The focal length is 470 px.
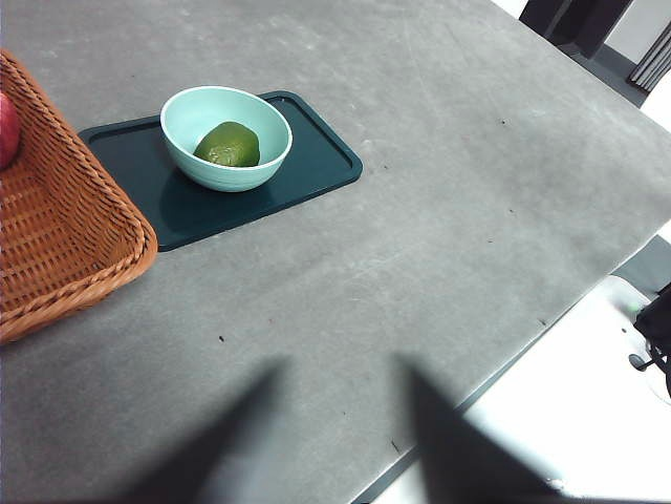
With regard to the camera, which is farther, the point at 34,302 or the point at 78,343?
the point at 78,343

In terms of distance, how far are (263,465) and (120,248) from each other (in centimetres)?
31.2

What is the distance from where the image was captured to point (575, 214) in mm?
637

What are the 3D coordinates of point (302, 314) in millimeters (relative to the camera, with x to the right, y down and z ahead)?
(-36, 55, 420)

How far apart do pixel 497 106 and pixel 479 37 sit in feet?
0.788

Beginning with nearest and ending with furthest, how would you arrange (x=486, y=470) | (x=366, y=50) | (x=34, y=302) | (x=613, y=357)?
(x=486, y=470) < (x=34, y=302) < (x=613, y=357) < (x=366, y=50)

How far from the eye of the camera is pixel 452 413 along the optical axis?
8.9 cm

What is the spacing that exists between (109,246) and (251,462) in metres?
0.331

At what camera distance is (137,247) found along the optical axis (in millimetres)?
337

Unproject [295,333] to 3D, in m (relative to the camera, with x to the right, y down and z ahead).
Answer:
(-0.041, 0.069, 0.406)

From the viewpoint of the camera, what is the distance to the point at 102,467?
0.306 meters

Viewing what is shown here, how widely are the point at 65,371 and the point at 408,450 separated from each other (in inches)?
10.11

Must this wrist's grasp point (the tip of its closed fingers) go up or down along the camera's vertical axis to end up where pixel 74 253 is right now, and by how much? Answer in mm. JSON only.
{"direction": "up", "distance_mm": 29}

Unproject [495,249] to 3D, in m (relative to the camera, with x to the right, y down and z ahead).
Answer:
(0.175, -0.004, 0.548)

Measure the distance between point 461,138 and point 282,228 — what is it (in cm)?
33.6

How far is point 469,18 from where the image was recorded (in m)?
0.972

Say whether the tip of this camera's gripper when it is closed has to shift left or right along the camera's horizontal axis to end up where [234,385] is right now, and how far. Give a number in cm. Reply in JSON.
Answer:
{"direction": "left", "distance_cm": 8.4}

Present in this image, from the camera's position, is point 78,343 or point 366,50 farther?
point 366,50

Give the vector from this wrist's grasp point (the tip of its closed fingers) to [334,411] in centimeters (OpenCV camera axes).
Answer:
(-0.8, 9.4, 25.0)

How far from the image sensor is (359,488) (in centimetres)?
34.2

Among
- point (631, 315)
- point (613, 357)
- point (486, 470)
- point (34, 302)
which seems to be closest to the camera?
point (486, 470)

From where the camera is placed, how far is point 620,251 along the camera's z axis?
2.011 ft

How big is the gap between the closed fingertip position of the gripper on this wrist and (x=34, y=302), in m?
0.255

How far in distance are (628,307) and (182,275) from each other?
490 millimetres

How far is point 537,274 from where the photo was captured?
54.2cm

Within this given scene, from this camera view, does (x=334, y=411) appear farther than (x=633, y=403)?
No

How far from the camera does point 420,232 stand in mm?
531
